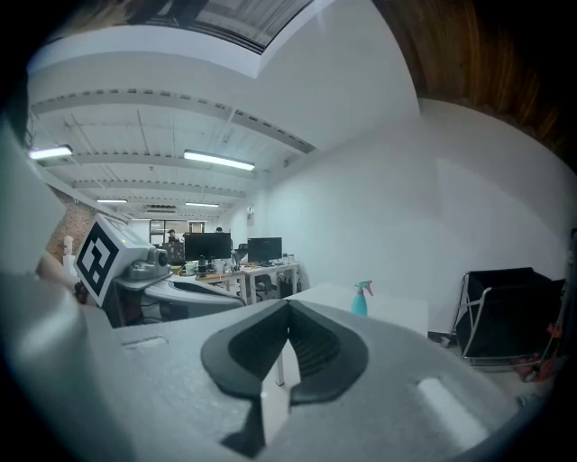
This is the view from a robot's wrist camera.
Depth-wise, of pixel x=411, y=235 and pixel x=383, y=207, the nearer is pixel x=411, y=235.
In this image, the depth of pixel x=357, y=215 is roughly 5.1 feet.
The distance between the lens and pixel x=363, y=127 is 4.3 feet.
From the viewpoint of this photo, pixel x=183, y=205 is 12.8 feet away.
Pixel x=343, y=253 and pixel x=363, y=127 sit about 5.4 feet from each other.
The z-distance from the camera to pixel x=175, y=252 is 4.7 feet.
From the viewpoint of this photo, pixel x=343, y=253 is 5.6 feet away.
